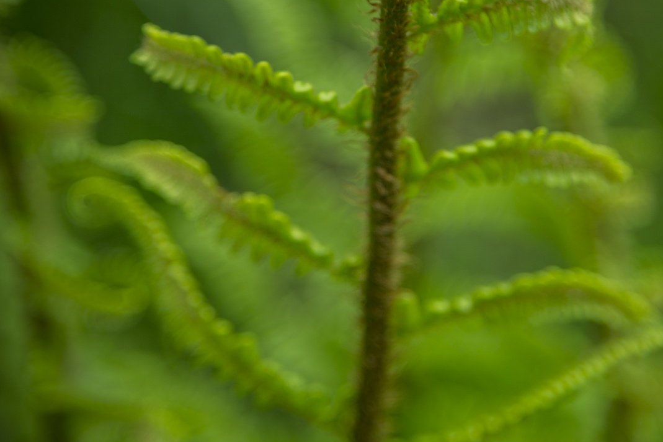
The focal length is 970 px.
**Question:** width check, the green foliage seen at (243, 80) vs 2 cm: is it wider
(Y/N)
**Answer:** N

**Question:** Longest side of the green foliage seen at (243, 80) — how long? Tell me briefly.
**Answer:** Around 4 cm, longest side.

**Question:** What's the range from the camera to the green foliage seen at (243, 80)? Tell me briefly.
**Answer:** About 17 cm from the camera.

